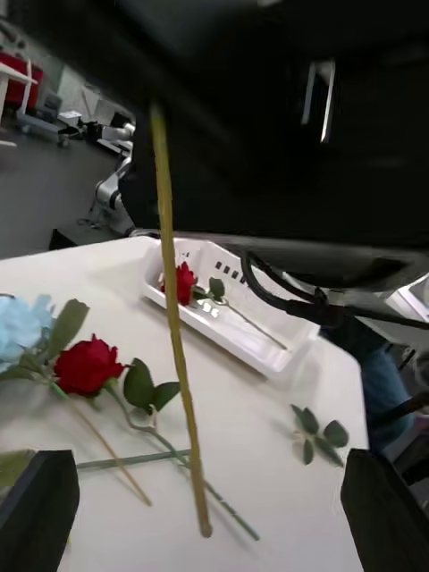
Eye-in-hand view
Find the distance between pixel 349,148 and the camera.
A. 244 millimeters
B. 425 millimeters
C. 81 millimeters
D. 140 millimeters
C.
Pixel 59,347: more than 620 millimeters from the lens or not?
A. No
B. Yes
A.
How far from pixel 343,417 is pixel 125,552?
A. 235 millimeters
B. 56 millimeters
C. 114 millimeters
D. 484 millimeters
D.
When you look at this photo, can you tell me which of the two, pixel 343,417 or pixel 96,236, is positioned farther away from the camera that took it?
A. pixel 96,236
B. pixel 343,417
A.
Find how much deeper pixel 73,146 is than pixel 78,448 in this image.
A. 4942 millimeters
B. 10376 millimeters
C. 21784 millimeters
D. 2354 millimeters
A.
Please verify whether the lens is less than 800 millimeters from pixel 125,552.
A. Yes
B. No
A.
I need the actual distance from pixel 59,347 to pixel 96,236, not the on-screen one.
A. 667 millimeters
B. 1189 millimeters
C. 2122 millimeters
C.
